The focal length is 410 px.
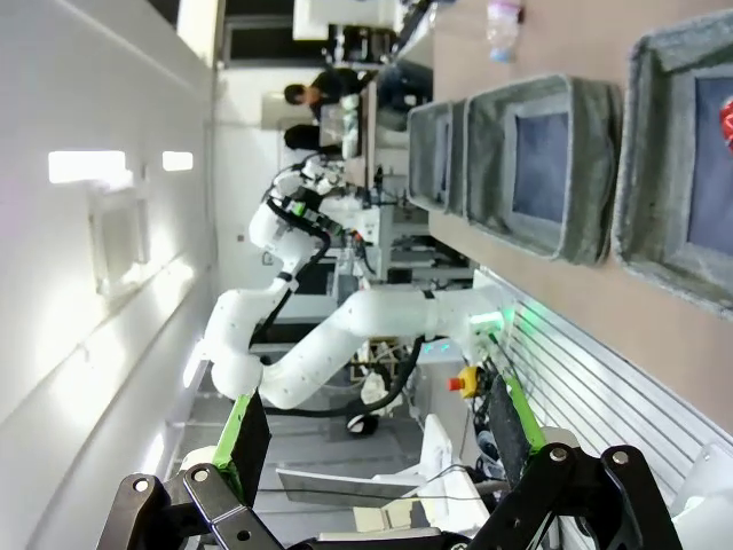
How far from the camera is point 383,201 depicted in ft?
7.906

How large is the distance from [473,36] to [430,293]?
23.82 inches

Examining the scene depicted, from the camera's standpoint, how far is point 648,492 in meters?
0.075

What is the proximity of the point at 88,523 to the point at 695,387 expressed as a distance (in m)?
2.696

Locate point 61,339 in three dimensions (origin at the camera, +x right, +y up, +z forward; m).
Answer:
(-1.705, -0.307, 1.900)

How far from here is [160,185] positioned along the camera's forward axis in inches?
146.73

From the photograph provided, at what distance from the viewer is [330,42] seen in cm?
487.2

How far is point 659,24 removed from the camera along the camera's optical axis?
0.299 metres

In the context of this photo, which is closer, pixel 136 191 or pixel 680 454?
pixel 680 454

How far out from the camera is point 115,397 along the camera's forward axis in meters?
2.476

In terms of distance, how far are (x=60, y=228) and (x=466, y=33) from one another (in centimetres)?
233.2

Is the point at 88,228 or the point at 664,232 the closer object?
the point at 664,232

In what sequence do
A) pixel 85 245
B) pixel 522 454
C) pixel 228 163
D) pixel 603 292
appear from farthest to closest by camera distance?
pixel 228 163 > pixel 85 245 > pixel 603 292 > pixel 522 454

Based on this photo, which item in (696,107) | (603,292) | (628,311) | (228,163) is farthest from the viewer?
(228,163)

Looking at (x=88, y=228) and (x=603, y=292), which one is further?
(x=88, y=228)

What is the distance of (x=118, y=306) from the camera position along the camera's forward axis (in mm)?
2708

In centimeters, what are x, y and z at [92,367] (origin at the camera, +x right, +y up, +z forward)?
(-171.0, -51.5, 220.3)

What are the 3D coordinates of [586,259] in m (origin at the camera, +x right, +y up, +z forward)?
(0.261, 0.030, 0.446)

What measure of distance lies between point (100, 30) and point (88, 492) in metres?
3.155

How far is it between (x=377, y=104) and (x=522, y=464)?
2.437 metres

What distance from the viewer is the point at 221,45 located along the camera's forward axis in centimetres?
530.1

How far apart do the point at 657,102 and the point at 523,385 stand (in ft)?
2.337

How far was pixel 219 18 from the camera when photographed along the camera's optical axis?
16.741 ft
